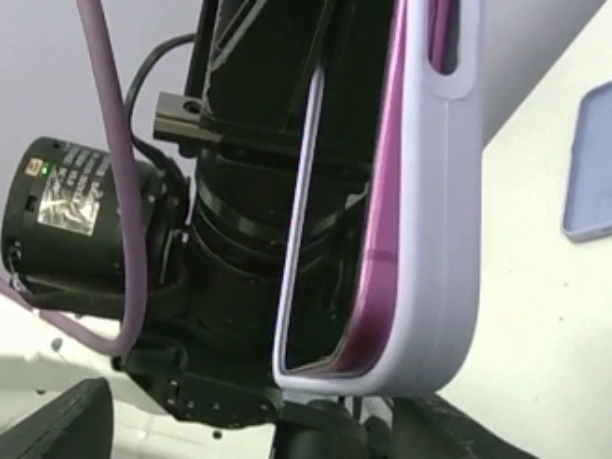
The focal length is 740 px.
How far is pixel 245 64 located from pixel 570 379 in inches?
16.58

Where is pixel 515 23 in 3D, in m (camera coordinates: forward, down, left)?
(0.750, -0.199, -0.204)

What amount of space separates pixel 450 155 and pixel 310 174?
4.18 inches

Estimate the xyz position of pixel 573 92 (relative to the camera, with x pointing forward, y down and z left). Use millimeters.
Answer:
(681, -120, -238)

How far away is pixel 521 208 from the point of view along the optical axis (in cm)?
65.2

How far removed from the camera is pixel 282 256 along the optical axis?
0.825ft

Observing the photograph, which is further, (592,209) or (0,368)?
(592,209)

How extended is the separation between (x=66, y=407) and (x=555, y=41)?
74.0 cm

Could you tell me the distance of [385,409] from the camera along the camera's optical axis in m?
0.644

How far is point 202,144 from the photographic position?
0.662 feet

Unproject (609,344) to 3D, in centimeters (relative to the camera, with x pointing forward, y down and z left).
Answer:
(51.2, 8.0, -20.9)

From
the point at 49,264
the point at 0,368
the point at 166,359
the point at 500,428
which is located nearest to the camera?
the point at 49,264

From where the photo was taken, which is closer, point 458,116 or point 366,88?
point 458,116

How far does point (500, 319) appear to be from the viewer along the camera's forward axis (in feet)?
1.965

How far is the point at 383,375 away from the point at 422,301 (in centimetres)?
1.3

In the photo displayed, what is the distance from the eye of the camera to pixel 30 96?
24.35 inches

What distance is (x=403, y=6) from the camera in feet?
0.339

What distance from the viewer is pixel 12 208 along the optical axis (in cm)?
26.2

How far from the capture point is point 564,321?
551 mm

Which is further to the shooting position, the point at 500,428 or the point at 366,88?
the point at 500,428

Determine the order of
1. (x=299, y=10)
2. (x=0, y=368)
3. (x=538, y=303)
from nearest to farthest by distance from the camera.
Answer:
(x=299, y=10) < (x=0, y=368) < (x=538, y=303)

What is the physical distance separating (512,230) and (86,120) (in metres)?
0.380

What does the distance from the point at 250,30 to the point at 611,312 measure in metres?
0.432
